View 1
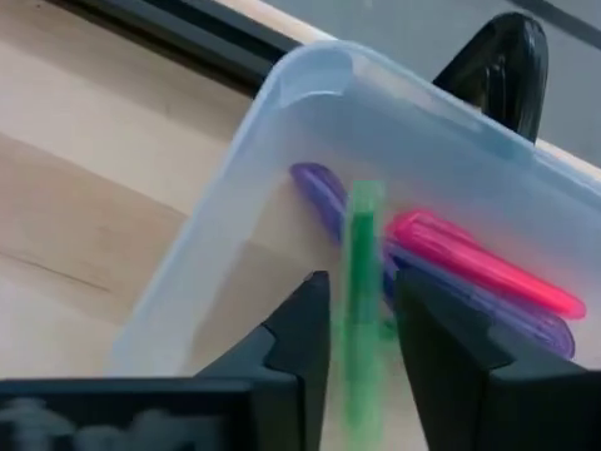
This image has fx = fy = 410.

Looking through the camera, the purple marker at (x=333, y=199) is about 6.0 inches away.
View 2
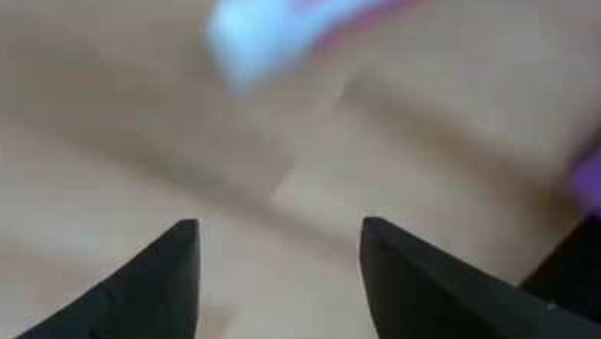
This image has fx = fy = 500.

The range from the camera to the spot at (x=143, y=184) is 5.1 inches.
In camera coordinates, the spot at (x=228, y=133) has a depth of 4.9 inches.
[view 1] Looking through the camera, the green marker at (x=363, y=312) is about 5.6 inches away.
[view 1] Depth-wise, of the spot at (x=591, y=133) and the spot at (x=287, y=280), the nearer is the spot at (x=287, y=280).
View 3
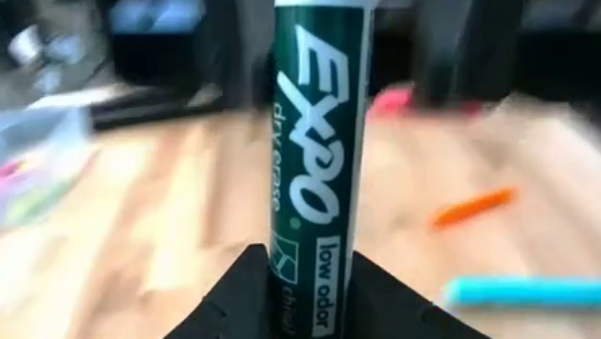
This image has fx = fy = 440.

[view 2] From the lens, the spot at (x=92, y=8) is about 4.1 inches away.
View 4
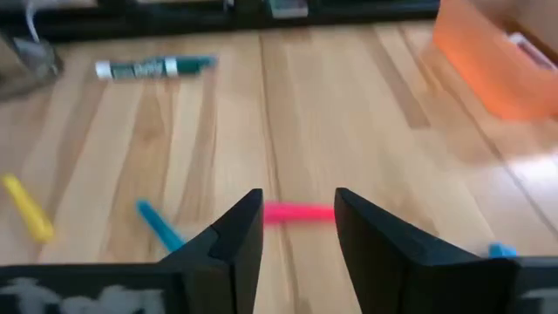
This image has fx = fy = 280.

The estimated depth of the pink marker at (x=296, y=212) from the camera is 8.9 inches.
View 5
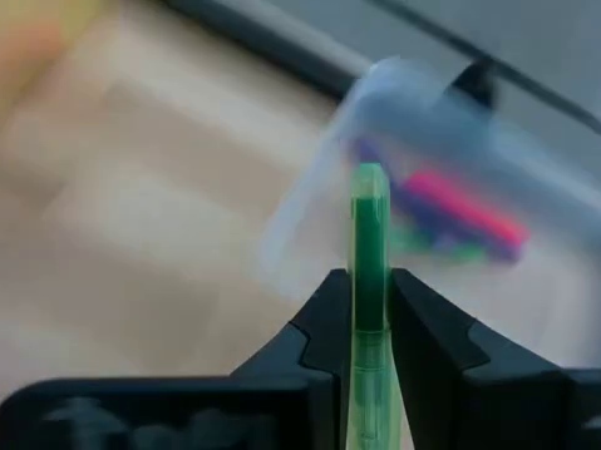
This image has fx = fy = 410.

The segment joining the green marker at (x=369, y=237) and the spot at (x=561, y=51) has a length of 60.3 inches.
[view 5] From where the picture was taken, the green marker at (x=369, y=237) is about 3.8 inches away.
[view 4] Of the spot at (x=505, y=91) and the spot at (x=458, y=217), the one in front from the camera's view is the spot at (x=458, y=217).
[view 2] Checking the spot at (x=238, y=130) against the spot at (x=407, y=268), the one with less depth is the spot at (x=407, y=268).
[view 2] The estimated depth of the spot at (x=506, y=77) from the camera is 5.1 inches.
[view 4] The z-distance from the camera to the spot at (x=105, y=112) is 12.0 inches.
